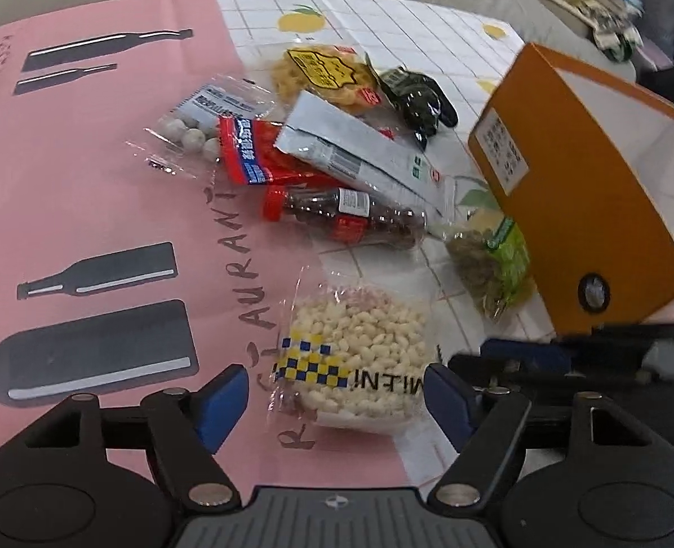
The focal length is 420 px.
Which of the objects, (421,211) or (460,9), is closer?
(421,211)

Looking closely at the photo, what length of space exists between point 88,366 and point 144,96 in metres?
0.217

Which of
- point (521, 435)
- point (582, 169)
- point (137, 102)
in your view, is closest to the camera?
point (521, 435)

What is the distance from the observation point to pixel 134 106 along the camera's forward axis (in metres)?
0.281

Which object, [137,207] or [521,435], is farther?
[137,207]

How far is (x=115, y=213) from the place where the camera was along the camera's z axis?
0.232m

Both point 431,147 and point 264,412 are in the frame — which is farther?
point 431,147

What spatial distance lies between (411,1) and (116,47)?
426 mm

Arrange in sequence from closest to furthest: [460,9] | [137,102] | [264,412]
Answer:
[264,412]
[137,102]
[460,9]

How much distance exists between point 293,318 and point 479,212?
170mm

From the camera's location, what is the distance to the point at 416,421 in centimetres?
20.9

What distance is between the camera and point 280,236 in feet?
0.831

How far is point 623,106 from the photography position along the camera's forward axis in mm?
336

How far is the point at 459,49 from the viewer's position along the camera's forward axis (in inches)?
18.38

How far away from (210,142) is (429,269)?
0.168 meters

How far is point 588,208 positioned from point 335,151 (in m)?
0.169

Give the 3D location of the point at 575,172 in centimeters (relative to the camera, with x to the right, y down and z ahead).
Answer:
(15.8, -6.7, 24.1)

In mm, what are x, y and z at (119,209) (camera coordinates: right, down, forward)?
(-134, -40, 234)

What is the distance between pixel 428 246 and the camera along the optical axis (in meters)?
0.279

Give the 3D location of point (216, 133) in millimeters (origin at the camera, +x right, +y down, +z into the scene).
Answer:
(-82, -95, 267)

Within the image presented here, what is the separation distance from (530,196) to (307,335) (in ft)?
0.656

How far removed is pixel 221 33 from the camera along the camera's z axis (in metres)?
0.359

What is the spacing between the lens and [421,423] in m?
0.214
